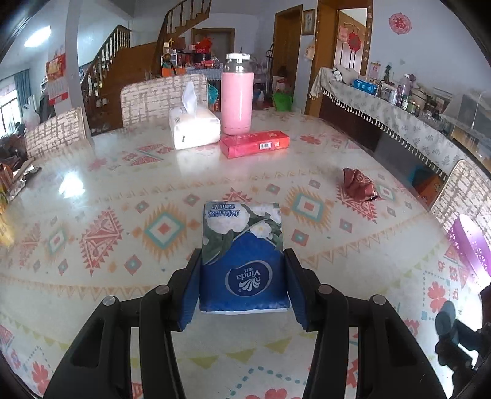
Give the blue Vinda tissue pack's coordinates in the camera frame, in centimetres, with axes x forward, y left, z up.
(10.5, 0.0, -3.3)

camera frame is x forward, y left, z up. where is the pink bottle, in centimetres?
(35.0, 1.5, 21.3)

